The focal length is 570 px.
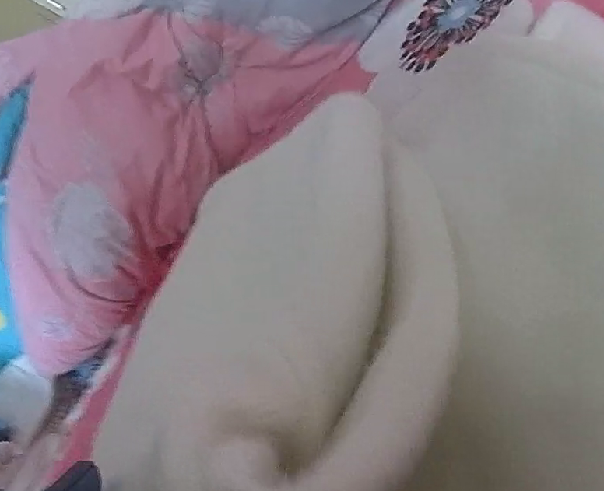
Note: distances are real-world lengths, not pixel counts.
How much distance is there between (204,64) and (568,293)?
1.652 feet

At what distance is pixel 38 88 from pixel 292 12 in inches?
11.17

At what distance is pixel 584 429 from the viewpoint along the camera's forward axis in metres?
0.133

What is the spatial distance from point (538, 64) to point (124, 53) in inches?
17.71

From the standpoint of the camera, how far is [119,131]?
55.6cm

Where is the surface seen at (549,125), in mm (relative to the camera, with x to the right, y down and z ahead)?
(87, -44, 190)

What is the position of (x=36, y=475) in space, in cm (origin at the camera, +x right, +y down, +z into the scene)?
(-29.8, 25.6, 57.5)

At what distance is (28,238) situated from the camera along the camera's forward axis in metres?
0.606

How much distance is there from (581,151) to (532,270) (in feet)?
0.144

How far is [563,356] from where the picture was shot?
14.5 centimetres

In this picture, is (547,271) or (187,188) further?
(187,188)

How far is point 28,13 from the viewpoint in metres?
1.970

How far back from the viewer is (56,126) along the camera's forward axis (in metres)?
0.555

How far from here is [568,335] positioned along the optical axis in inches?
5.78

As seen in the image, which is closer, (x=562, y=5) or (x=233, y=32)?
(x=562, y=5)

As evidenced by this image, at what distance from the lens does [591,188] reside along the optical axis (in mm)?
162

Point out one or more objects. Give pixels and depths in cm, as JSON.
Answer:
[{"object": "garment", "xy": [571, 267], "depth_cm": 15.5}]

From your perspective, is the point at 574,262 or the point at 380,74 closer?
the point at 574,262
